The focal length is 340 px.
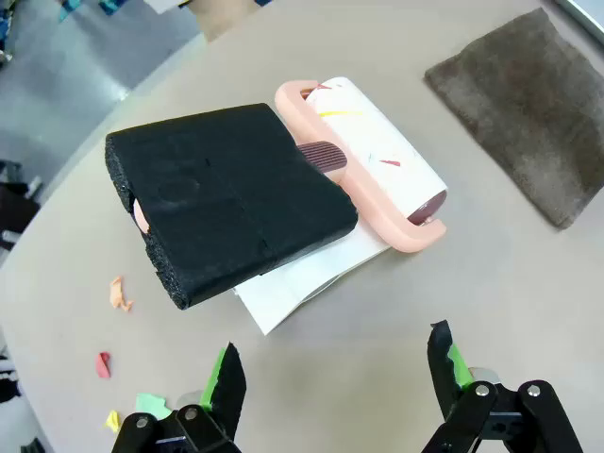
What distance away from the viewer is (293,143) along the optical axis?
16.1 centimetres

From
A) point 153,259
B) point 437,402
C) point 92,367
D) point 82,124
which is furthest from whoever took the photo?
point 82,124

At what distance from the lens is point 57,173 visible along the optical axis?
145.1cm

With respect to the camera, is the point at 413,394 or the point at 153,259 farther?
the point at 413,394

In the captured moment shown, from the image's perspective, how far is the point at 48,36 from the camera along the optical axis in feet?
3.571

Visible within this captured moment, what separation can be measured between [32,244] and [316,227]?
36.3 cm

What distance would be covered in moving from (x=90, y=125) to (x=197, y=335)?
1.630m

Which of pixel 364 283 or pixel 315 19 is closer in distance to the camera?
pixel 364 283

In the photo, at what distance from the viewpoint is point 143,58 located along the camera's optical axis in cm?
135.5

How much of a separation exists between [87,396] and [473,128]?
0.426 meters

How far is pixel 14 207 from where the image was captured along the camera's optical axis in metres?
1.265

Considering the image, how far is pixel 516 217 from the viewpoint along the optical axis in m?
0.224

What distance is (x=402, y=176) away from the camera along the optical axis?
189mm

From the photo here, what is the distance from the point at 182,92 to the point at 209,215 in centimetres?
23.2

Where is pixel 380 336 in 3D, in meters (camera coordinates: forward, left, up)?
(0.229, -0.054, -0.074)

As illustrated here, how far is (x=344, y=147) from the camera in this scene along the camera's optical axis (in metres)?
0.196

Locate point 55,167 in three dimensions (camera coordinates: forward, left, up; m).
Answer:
(1.428, 1.294, 0.332)

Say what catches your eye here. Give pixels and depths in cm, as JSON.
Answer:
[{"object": "black foam block", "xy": [226, 199], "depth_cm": 13.0}, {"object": "pink-framed lint roller", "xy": [377, 157], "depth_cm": 19.3}]
